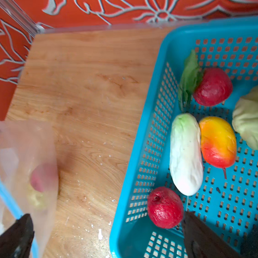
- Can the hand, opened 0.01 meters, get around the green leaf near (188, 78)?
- no
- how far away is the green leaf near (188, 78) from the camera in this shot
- about 25.9 centimeters
